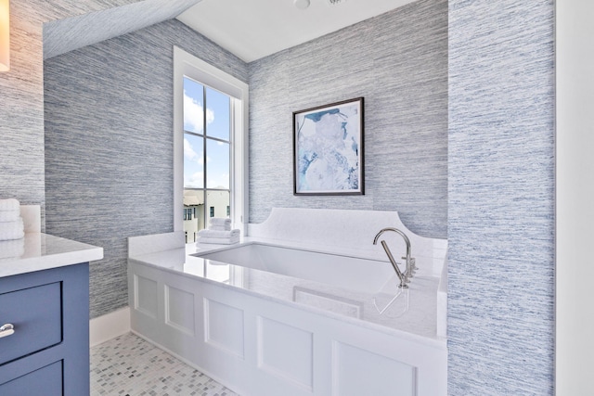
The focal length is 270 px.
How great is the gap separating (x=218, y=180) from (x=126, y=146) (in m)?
1.02

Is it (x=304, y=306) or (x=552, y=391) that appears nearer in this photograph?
(x=552, y=391)

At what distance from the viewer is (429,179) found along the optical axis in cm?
212

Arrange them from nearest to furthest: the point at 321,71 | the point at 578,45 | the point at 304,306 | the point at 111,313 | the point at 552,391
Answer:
the point at 578,45 < the point at 552,391 < the point at 304,306 < the point at 111,313 < the point at 321,71

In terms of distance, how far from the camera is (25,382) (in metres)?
0.62

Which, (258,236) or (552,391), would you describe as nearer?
(552,391)

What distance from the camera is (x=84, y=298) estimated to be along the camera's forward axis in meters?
0.71

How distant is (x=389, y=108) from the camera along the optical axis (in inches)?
90.4

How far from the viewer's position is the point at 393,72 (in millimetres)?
2273

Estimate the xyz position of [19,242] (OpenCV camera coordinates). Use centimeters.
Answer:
(-86, 14, 85)

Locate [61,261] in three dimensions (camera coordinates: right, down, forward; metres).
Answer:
(-0.57, 0.15, 0.66)

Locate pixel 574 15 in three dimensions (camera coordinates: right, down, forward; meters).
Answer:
(0.56, -0.37, 0.55)

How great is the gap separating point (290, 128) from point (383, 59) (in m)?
1.06

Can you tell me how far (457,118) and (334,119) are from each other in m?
1.83

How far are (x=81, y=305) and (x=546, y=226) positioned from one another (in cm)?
119

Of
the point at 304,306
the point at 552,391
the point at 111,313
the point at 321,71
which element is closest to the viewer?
the point at 552,391

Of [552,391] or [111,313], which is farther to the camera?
[111,313]

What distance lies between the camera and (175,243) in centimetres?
239

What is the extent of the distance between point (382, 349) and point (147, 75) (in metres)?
2.48

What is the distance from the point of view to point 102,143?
6.34 ft

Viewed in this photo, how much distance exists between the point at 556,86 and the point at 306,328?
3.82 feet

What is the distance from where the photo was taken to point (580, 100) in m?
0.55

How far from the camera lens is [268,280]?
1.56 meters
